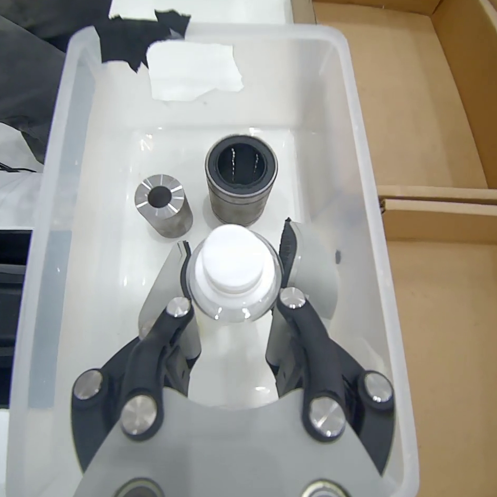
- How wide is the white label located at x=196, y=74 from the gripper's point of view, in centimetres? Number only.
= 4.4
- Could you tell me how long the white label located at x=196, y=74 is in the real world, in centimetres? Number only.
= 7.1
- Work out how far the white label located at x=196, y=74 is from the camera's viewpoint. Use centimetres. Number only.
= 20.4
